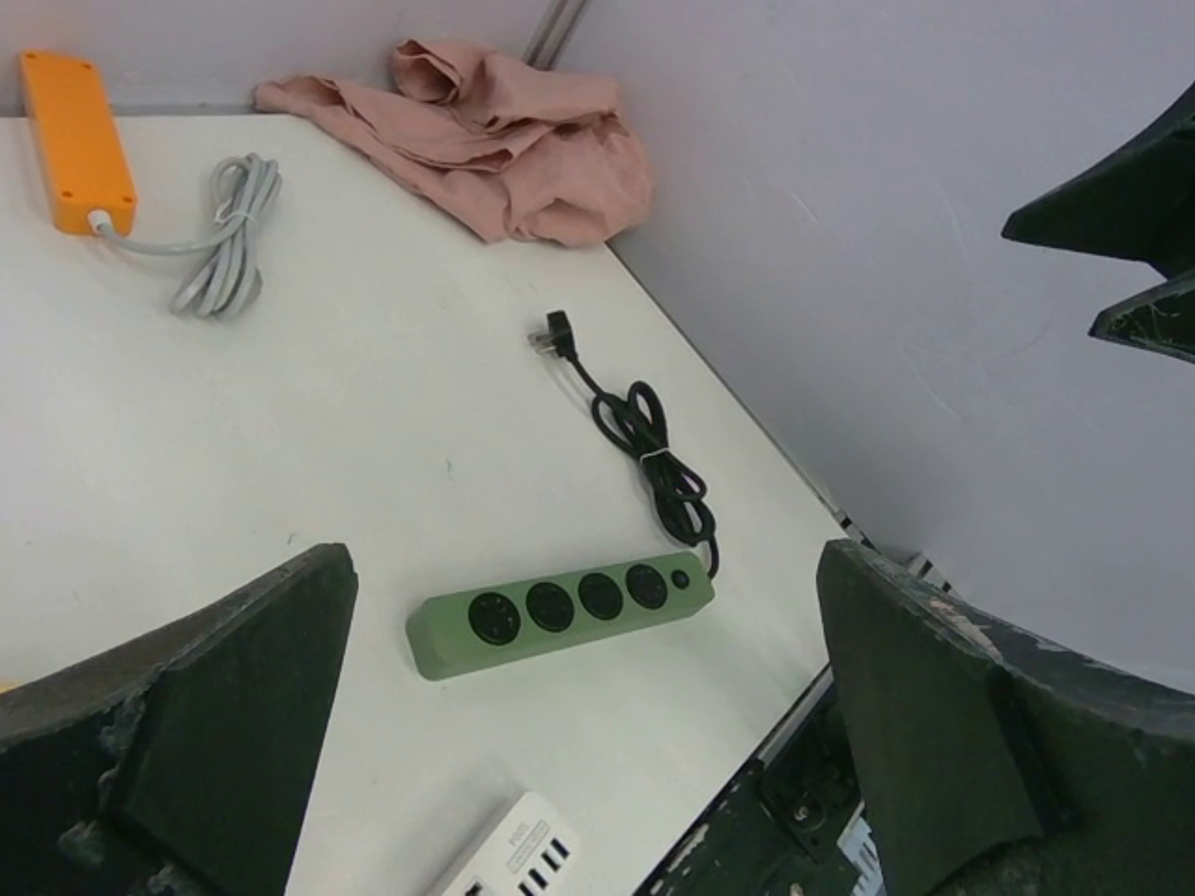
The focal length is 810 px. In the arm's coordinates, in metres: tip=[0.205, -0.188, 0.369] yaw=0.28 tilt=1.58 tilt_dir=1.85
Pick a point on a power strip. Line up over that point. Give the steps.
Power strip: at (520, 863)
Where the gripper would land: below the picture
Gap right in the picture ≈ 0.139 m
Gap up in the picture ≈ 0.030 m
Picture right, in the arm's axes = (cos(yaw), sin(yaw)) = (cos(0.28), sin(0.28)) = (0.961, 0.276)
Picture up, in the arm's axes = (-sin(yaw), cos(yaw)) = (-0.276, 0.961)
Move = gap right × picture right + gap up × picture up = 0.139 × (0.961, 0.276) + 0.030 × (-0.276, 0.961) = (0.125, 0.067) m
Target = tip + move = (0.205, -0.188) + (0.125, 0.067) = (0.330, -0.121) m
Length of the move = √(0.125² + 0.067²) = 0.142 m
Already lined up (within 0.02 m)? 0.142 ≥ 0.02, so no
